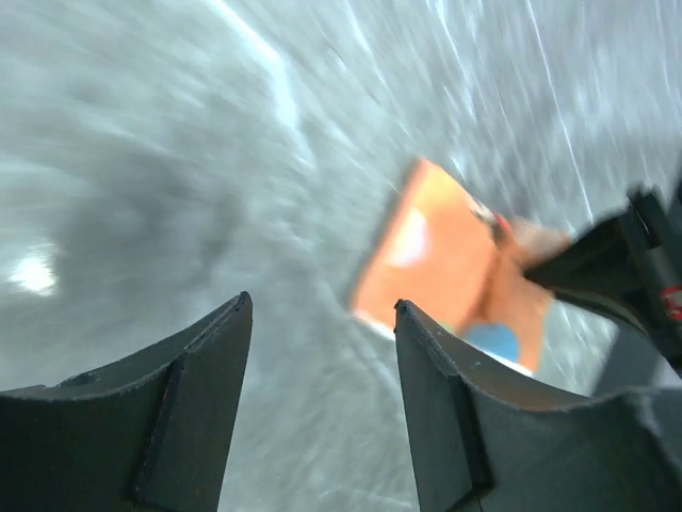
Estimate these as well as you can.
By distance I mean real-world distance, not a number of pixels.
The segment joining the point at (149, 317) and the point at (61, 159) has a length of 9 centimetres.
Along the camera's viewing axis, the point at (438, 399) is 9 centimetres out.
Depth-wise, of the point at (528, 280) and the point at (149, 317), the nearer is the point at (149, 317).
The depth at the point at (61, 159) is 19 centimetres.
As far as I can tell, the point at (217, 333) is 11 centimetres from the camera.
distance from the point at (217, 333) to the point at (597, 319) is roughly 45 centimetres
